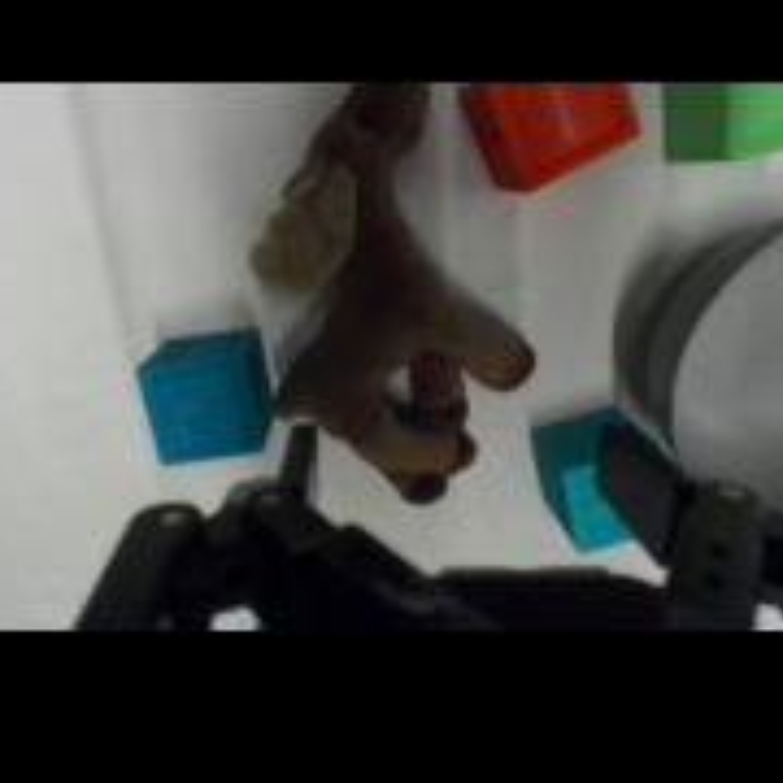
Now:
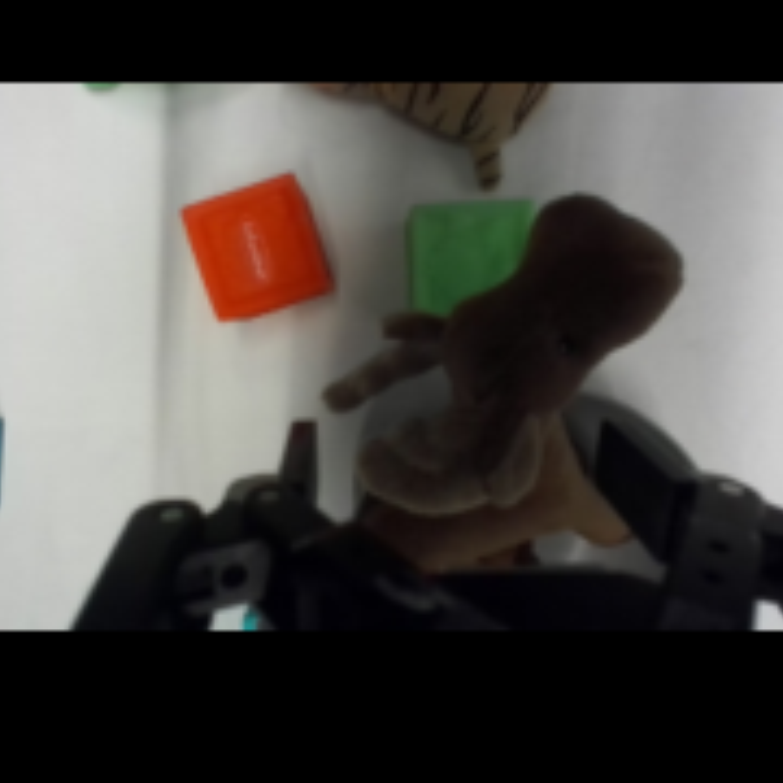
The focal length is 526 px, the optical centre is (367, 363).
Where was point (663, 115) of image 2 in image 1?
out of view
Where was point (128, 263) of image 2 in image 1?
hidden
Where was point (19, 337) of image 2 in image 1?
hidden
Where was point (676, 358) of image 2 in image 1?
out of view
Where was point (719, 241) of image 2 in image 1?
out of view
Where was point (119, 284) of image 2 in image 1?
hidden
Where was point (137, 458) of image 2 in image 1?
hidden
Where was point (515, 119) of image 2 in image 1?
out of view
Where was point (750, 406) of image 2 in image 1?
out of view
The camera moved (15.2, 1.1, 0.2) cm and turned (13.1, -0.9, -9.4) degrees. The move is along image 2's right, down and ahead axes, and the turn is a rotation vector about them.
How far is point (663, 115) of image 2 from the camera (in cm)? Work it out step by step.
In image 1: out of view, so can't triangulate
Depth by eye ≈ 28.0 cm
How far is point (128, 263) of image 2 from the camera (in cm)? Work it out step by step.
In image 1: hidden, so can't triangulate
Depth by eye ≈ 29.4 cm
